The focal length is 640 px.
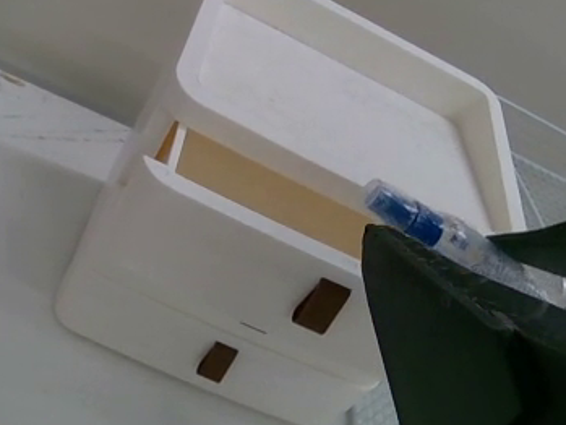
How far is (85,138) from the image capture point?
686 mm

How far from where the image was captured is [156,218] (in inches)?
13.99

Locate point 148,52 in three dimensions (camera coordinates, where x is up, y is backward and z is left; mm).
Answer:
(185, -712, 156)

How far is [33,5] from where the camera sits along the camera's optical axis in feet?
2.202

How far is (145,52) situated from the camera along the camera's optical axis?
71.2cm

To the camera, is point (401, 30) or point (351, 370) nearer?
point (351, 370)

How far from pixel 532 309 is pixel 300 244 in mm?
271

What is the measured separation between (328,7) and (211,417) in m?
0.353

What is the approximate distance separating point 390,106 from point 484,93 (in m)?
0.091

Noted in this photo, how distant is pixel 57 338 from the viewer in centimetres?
50.6

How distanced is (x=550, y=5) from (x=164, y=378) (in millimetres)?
534

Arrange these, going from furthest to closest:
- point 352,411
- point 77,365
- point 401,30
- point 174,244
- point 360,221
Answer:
point 401,30
point 352,411
point 77,365
point 360,221
point 174,244

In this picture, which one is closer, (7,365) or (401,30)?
(7,365)

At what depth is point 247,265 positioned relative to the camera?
37.5cm

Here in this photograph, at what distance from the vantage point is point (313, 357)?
51.6cm

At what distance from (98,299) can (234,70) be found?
0.673 feet

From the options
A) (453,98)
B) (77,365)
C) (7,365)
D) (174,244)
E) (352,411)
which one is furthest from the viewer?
(352,411)

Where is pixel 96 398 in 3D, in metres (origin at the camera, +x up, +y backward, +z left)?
(-0.145, -0.491, 0.146)

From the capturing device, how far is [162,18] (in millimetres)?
684

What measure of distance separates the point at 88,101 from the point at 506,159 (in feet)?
1.582

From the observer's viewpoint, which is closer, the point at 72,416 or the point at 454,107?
the point at 72,416

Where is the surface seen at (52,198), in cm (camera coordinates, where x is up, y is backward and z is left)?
(1.3, -60.2, 22.7)

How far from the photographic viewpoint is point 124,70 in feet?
2.383
